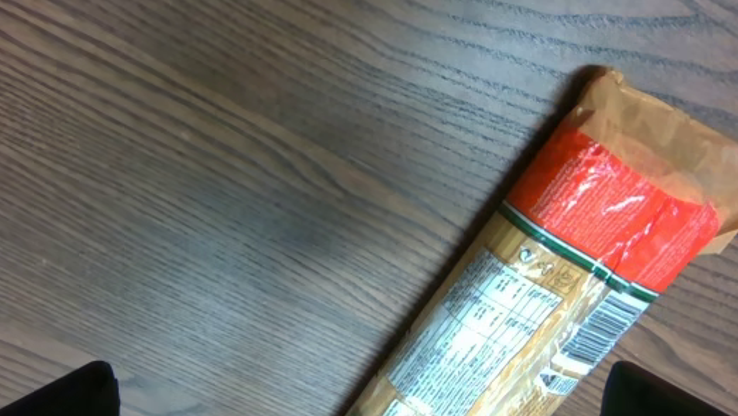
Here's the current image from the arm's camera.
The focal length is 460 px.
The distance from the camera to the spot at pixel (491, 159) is 21.2 centimetres.
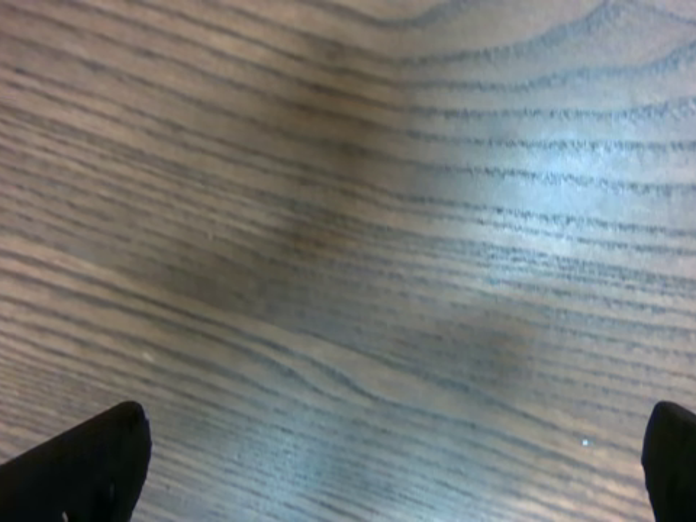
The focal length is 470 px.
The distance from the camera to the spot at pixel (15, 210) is 16.3 centimetres.
